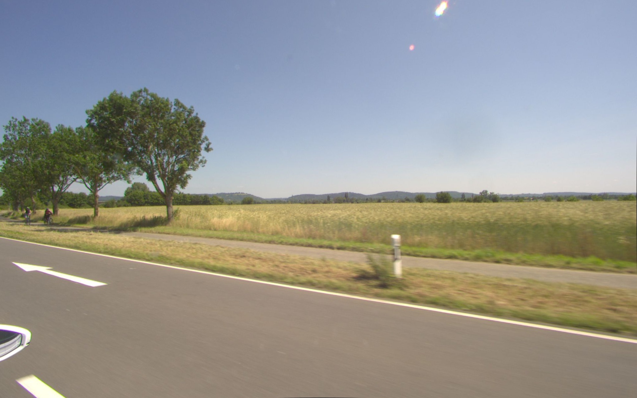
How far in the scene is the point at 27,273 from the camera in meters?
7.45

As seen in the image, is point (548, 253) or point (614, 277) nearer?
point (614, 277)

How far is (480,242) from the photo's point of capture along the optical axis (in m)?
11.9

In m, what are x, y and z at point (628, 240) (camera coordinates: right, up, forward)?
(9.16, -1.00, 9.63)

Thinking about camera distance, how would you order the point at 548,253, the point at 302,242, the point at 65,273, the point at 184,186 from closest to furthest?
the point at 65,273
the point at 548,253
the point at 302,242
the point at 184,186

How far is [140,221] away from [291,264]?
2266 centimetres

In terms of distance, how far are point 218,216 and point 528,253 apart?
2035cm

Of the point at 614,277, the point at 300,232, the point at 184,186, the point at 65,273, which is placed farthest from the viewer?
the point at 184,186

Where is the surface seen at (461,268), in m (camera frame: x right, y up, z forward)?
(3.95, -1.68, 9.00)

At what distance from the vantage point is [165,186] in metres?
23.5

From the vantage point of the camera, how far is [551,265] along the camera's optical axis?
29.9 ft

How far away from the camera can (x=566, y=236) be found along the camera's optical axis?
10.6 m

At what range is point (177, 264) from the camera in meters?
8.94

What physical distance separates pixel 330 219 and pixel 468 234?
6943 millimetres

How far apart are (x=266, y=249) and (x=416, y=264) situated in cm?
576

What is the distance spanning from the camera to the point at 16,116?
39.2 meters

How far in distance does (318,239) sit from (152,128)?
43.9 ft

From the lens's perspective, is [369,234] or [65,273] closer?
[65,273]

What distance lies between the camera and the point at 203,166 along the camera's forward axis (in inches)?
1057

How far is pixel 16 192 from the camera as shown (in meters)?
63.5

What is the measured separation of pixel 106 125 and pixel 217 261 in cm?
1909

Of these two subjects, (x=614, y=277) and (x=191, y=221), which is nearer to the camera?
(x=614, y=277)

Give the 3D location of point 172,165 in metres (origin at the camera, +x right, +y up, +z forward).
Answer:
(-10.86, 2.86, 24.20)
